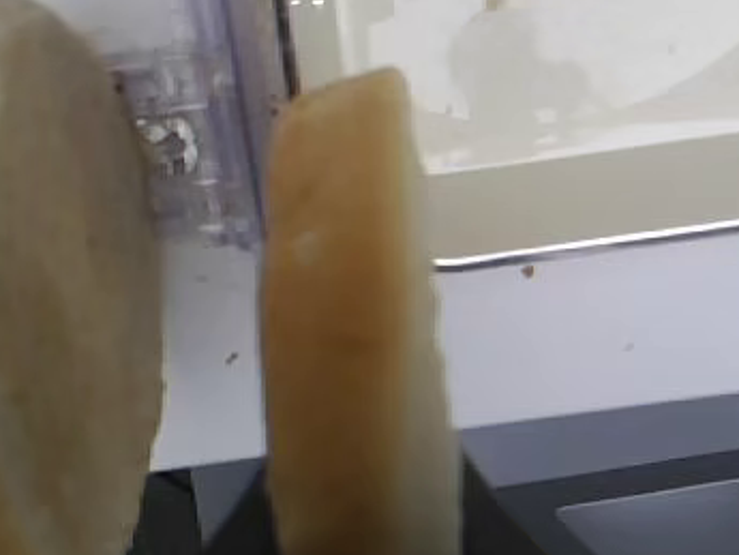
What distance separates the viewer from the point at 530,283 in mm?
240

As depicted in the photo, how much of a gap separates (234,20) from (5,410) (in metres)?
0.101

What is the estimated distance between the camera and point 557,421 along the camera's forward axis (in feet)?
1.743

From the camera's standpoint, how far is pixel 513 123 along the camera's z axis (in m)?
0.218

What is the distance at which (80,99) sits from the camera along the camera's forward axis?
174mm

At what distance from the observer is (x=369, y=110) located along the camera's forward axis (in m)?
0.106

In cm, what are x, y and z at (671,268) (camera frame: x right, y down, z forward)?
(6.9, -0.2, 24.1)

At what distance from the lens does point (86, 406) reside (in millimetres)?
156

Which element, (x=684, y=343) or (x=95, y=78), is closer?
(x=95, y=78)

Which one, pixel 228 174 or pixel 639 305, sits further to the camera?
pixel 639 305

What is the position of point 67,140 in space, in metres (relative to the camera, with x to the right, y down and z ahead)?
(-0.047, -0.021, 0.165)

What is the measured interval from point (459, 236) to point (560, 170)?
29 mm

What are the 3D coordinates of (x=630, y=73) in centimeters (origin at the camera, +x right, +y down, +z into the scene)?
(5.3, -4.1, 21.5)

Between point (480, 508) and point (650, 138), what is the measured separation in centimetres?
14.1

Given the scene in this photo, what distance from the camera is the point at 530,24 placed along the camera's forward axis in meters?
0.208

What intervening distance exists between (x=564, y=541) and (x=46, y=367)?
14.19 inches

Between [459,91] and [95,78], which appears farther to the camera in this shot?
[459,91]

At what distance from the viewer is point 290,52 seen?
0.667 feet

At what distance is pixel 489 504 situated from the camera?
0.101 metres

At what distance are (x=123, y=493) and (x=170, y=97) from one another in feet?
0.268

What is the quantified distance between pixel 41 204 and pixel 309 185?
0.064 m

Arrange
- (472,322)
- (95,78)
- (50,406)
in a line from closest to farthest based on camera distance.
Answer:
(50,406)
(95,78)
(472,322)

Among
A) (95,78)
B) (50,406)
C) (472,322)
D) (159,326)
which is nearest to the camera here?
(50,406)
